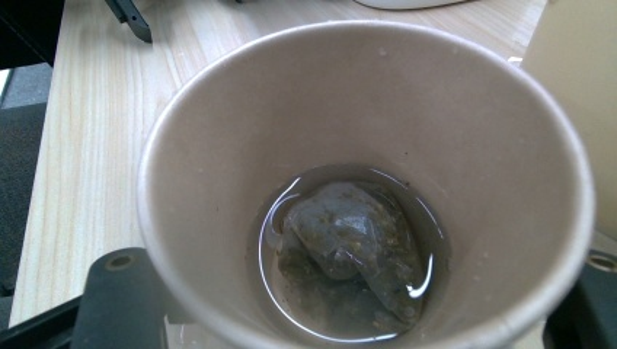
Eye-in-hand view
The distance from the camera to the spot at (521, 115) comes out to 75 millimetres.
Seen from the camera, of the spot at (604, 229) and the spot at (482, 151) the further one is the spot at (604, 229).
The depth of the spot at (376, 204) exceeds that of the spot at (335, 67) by 26 millimetres.
